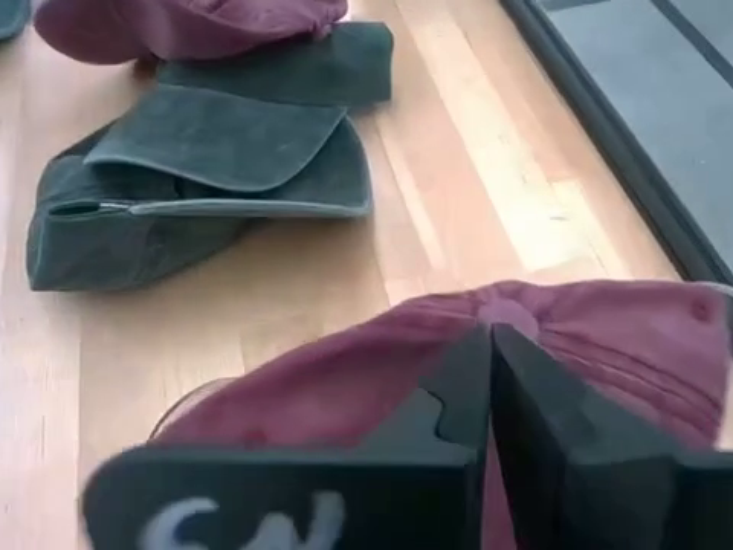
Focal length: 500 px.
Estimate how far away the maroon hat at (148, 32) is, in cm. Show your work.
Physical size ≈ 20.1 cm
Edges: (37, 32), (327, 32)
Apparent size = 327 - 37 = 290 px
Depth = focal length · physical size / apparent size = 500 · 20.1 / 290 = 34.7 cm
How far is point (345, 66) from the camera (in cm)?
36.8
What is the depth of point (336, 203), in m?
0.336
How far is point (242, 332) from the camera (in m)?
0.307
